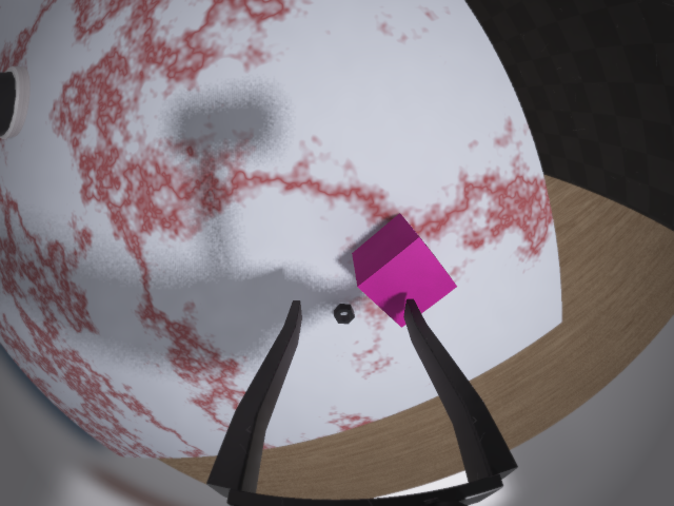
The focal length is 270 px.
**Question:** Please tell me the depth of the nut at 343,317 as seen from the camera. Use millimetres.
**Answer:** 237

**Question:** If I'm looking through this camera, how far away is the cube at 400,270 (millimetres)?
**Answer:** 165

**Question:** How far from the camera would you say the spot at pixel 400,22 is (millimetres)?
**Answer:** 138

